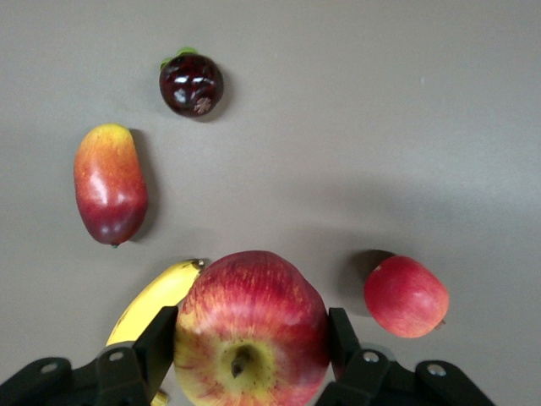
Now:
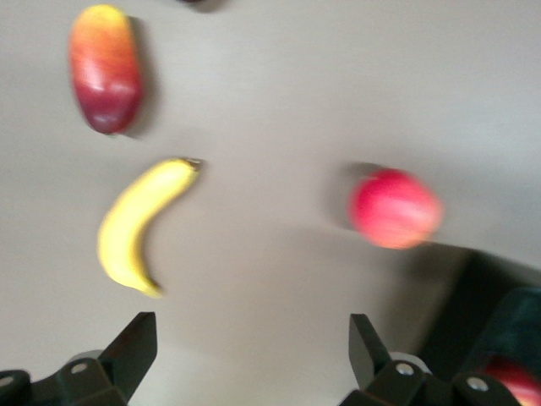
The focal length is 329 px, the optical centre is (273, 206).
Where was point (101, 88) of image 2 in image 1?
[106, 202]
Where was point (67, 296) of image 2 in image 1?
out of view
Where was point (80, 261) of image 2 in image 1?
hidden
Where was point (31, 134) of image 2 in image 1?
[27, 246]
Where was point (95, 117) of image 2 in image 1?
[101, 230]
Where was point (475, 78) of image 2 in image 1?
[463, 164]
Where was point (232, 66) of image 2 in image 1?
[234, 168]
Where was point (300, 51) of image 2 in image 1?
[299, 151]
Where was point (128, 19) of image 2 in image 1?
[132, 134]
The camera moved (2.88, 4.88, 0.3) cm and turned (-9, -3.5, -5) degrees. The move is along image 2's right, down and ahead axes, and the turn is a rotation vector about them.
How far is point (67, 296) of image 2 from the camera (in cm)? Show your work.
Match in image 1: out of view, so can't triangulate
Depth by eye ≈ 45.3 cm
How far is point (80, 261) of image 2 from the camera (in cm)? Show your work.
Match in image 1: hidden, so can't triangulate
Depth by eye ≈ 43.5 cm
